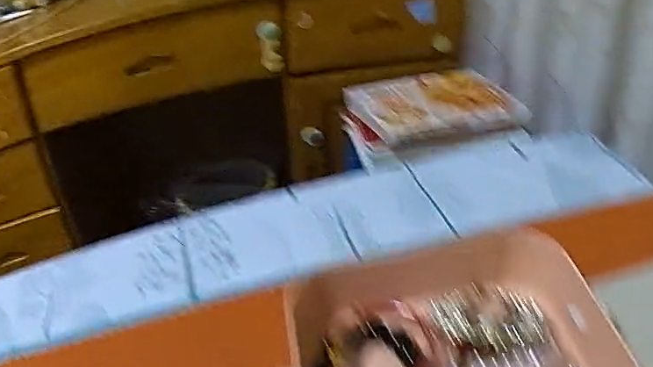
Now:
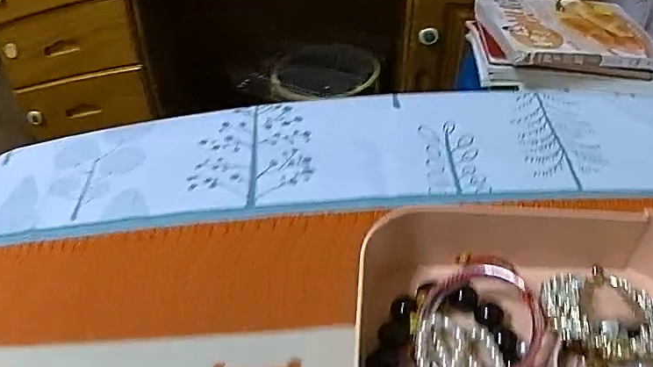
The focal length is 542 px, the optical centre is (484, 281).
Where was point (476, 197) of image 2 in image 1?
[371, 255]
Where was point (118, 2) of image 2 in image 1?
[29, 148]
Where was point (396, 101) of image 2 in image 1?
[292, 194]
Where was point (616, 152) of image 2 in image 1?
[480, 196]
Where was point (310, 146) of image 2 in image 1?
[231, 244]
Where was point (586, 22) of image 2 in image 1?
[447, 93]
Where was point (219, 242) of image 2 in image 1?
[173, 330]
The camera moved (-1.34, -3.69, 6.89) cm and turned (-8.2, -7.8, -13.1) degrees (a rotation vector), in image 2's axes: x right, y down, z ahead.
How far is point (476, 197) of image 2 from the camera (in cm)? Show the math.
Match in image 1: (371, 255)
Lens distortion: small
Without the rotation = (371, 255) rotated by (8.2, 7.8, 13.1) degrees = (462, 161)
Disparity in y = 161 - 197 = -36 px
Pixels from centre = 161 - 281 = -120 px
Depth = (focal length * move down - pixels from centre * move ahead) / disparity = (542 * (-3.69) - (-120) * 6.89) / (-36) = (-1999.98 - (-826.8)) / (-36) = -1173.18 / (-36) = 32.6 cm
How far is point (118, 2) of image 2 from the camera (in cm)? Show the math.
Match in image 1: (29, 148)
Lens distortion: too large to triangulate
Depth ~ 67.4 cm
